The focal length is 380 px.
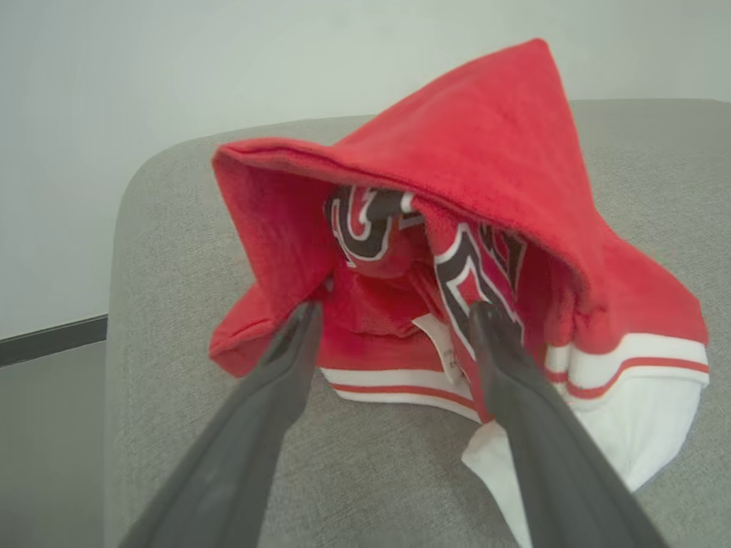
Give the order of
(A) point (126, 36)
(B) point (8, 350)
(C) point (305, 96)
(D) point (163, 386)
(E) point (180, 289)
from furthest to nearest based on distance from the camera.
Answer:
(B) point (8, 350) > (C) point (305, 96) > (A) point (126, 36) > (E) point (180, 289) > (D) point (163, 386)

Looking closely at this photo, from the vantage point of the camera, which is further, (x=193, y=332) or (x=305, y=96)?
(x=305, y=96)

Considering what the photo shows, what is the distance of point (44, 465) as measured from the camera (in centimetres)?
46.3

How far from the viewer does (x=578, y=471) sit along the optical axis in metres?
0.055

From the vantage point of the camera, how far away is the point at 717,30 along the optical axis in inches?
21.48

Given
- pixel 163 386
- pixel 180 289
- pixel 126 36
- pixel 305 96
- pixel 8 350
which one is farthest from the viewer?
pixel 8 350

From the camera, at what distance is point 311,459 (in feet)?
0.486

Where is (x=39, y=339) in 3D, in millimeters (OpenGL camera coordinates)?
(-486, -99, -589)

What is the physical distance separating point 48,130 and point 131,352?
370mm

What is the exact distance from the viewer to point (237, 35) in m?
0.421

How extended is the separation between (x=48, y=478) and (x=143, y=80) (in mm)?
472

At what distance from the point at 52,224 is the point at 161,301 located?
0.401 m

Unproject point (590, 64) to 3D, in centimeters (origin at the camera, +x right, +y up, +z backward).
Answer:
(34.1, 32.1, -54.3)

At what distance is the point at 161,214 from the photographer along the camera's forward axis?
0.907 feet

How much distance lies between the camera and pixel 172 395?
0.176m

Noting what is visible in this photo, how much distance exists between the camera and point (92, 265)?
554 mm

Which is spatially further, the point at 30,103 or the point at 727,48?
the point at 727,48

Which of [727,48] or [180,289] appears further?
[727,48]

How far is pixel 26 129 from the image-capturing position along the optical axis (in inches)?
16.72

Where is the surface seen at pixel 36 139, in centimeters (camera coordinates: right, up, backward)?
(-35.1, 14.4, -43.4)

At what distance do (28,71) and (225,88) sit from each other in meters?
0.181

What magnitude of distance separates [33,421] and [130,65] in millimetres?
458

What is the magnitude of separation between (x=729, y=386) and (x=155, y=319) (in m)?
0.314
